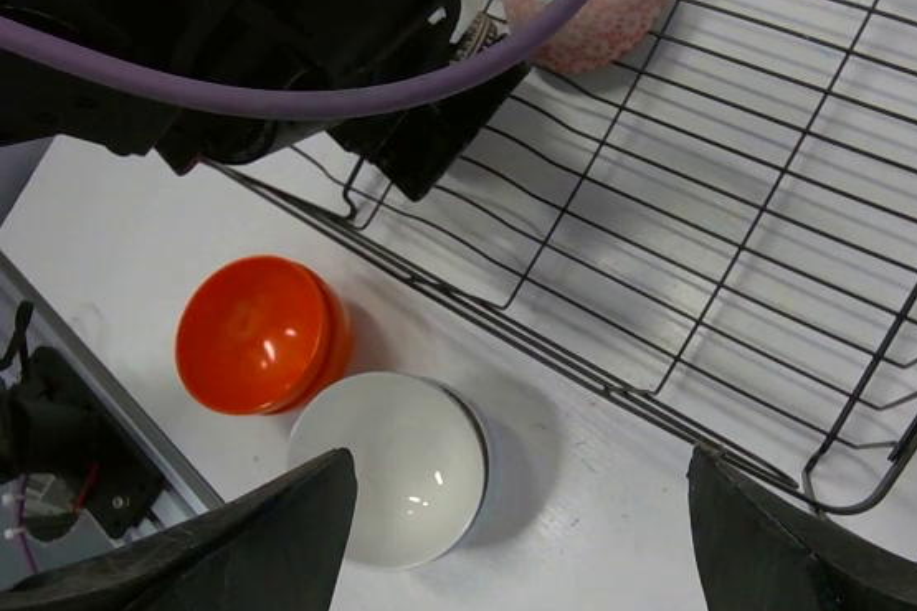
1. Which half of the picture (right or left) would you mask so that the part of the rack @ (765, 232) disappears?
Right.
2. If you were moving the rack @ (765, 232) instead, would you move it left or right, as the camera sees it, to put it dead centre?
Left.
